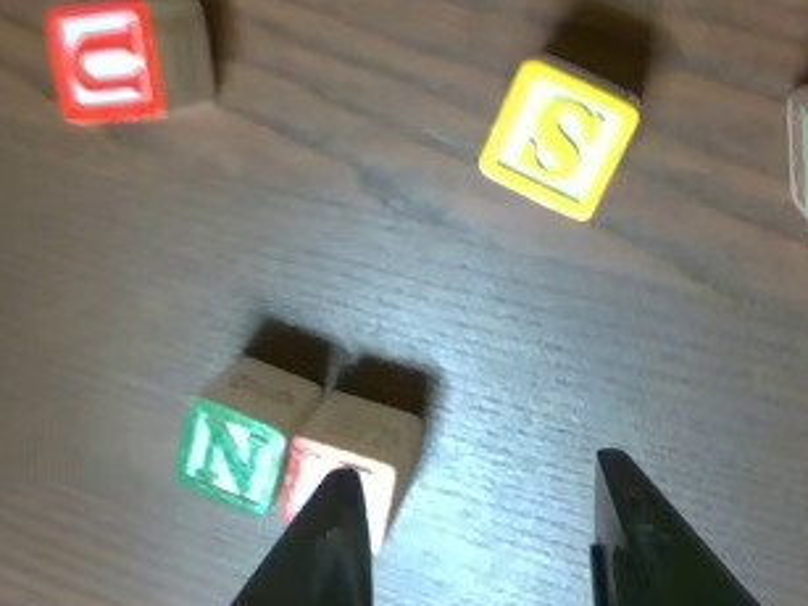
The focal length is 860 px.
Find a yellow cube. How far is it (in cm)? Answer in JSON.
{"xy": [564, 125], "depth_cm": 20.0}
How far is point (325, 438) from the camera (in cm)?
23.6
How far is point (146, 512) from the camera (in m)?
0.289
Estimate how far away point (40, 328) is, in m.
0.281
